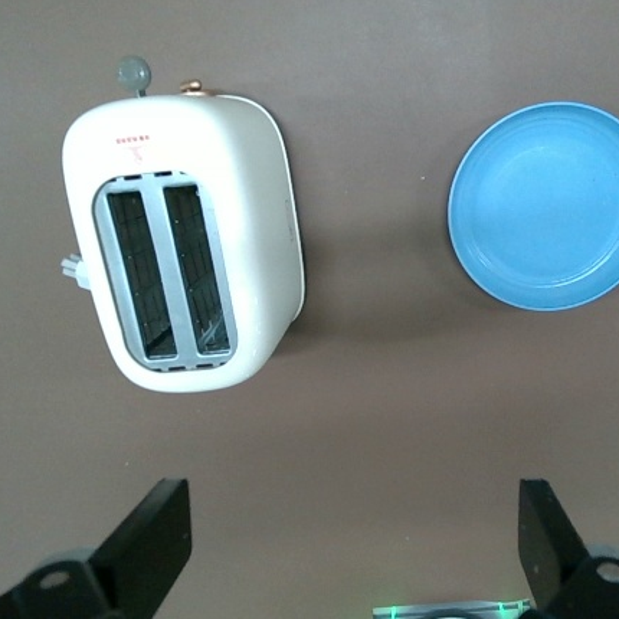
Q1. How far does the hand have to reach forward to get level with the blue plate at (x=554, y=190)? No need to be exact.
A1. Roughly 38 cm ahead of the tips.

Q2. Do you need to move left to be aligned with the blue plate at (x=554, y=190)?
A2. no

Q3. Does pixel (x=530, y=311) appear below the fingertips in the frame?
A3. No.

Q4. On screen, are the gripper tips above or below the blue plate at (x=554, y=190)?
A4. The gripper tips appear below the blue plate at (x=554, y=190) in the 2D image.

